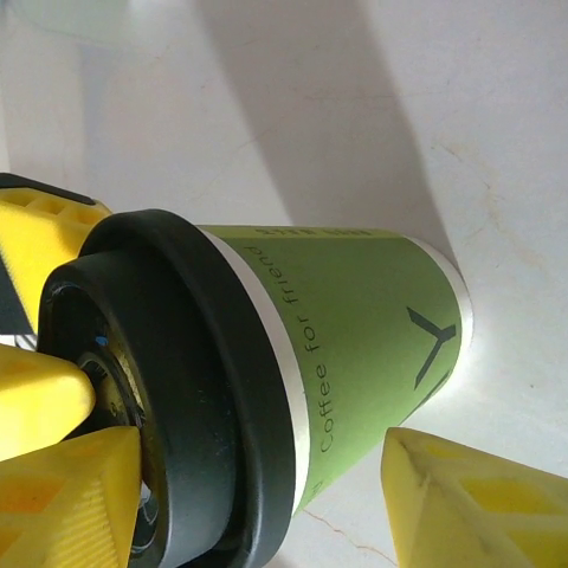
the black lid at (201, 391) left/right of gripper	Left
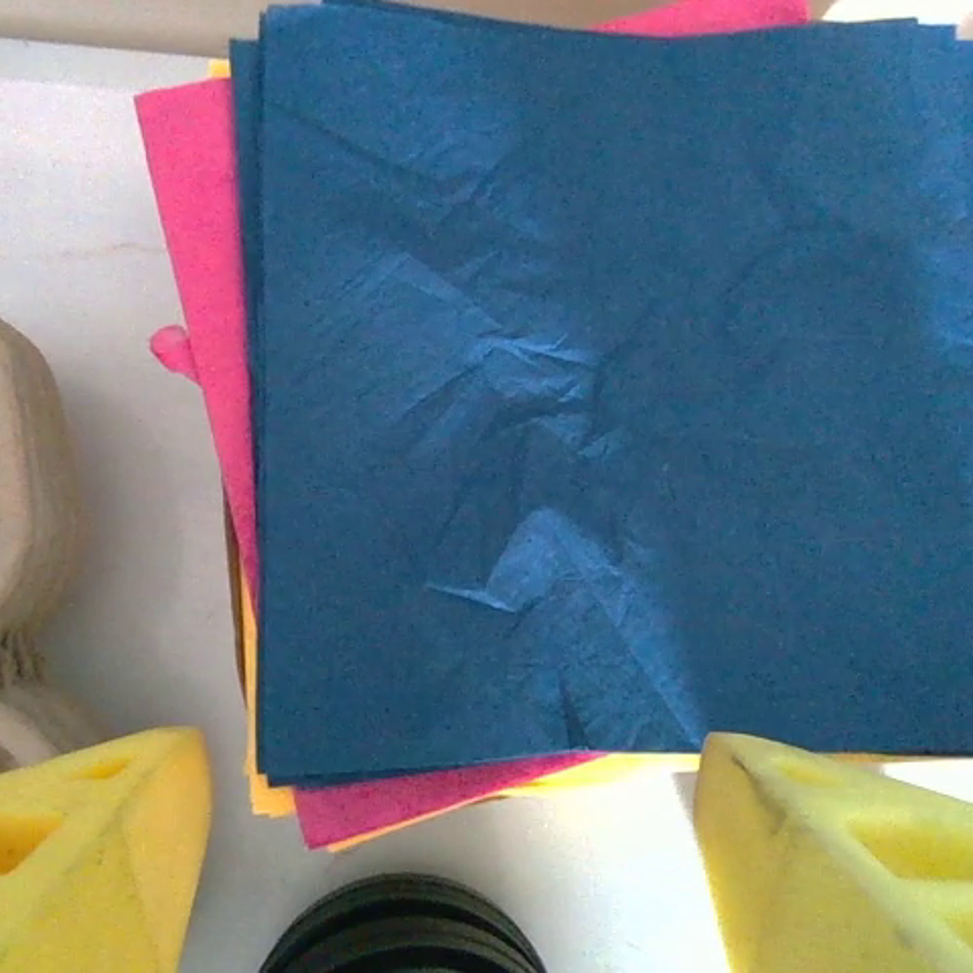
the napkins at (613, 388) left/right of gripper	Right
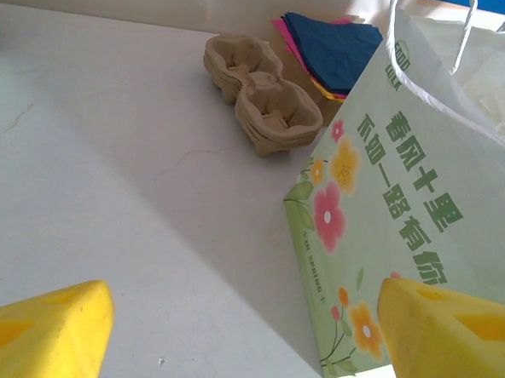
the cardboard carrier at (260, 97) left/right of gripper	Right
